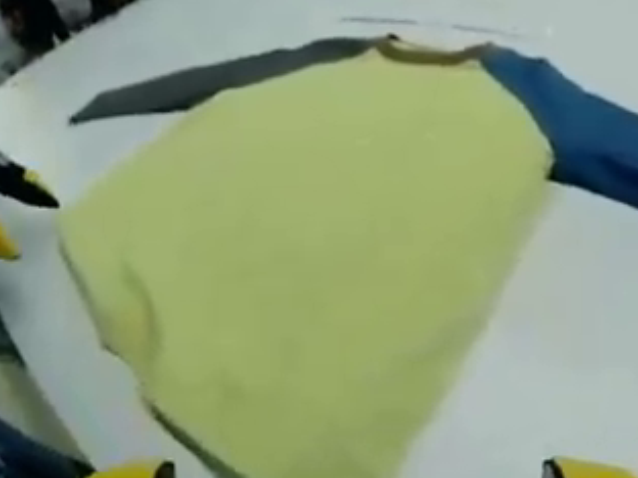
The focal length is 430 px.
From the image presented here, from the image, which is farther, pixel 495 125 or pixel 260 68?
pixel 260 68

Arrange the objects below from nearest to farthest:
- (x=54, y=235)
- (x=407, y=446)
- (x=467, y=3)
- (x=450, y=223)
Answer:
(x=407, y=446) → (x=450, y=223) → (x=54, y=235) → (x=467, y=3)

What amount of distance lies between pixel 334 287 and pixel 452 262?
0.061 metres

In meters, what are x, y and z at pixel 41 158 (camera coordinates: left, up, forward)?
(0.382, 0.118, 0.501)

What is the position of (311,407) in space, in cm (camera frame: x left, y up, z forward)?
(0.4, -7.0, 17.1)

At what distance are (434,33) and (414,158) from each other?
282 millimetres

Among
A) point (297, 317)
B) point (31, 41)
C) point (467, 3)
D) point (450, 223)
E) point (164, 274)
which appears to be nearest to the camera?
point (297, 317)

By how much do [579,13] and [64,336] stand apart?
28.22 inches

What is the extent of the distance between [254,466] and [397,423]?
0.061 meters

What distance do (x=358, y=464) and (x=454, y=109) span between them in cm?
27.3

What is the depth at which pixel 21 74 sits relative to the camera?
1368mm

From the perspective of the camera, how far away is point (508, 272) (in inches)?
7.87

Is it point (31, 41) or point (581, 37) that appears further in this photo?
point (31, 41)

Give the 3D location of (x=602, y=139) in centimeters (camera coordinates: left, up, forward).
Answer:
(-20.1, 7.7, 25.8)

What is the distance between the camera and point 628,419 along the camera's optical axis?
0.133 metres

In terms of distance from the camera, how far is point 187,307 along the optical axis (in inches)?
9.15

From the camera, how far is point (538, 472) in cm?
13.1

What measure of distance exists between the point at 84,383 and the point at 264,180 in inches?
7.08

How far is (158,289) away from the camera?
0.816 ft

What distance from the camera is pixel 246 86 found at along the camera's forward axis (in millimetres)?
450

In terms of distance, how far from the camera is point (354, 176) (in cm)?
28.3

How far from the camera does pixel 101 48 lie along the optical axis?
100.5 centimetres
